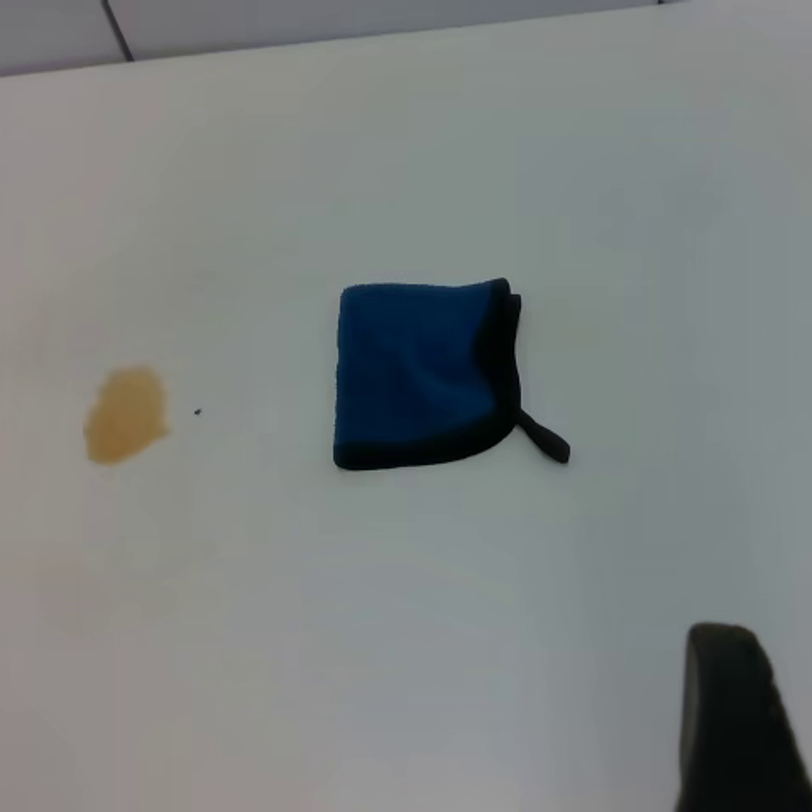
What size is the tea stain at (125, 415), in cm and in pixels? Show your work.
Real span ≈ 4.6 cm
Opposite edges: (86, 421), (165, 409)
Span in the image = √((165 - 86)² + (421 - 409)²) = 80 px
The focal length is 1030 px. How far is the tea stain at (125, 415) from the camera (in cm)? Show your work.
Distance from the camera = focal length × real span / span in the image = 1030 × 4.6 / 80 = 59.2 cm
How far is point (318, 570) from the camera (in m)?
0.537
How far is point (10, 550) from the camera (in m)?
0.559
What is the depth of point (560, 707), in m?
0.487
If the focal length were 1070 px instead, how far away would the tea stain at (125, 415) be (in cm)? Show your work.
Distance from the camera = focal length × real span / span in the image = 1070 × 4.6 / 80 = 61.5 cm
